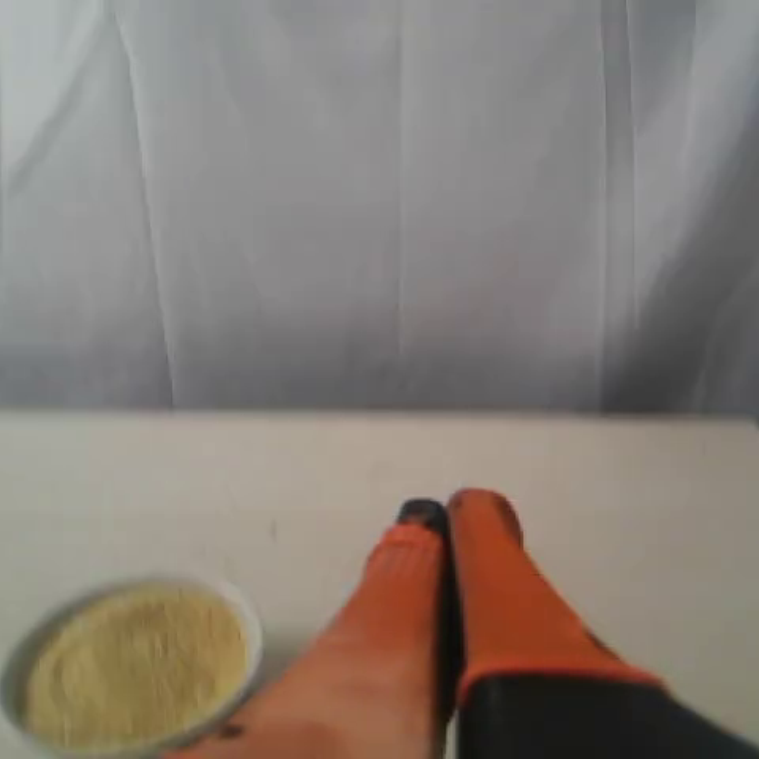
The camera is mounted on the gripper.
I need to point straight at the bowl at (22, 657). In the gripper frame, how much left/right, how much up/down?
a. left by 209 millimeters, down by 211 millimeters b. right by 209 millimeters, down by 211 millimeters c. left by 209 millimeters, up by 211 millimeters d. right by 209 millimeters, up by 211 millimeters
a
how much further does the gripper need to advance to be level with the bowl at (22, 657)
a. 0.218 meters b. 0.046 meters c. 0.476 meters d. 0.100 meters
a
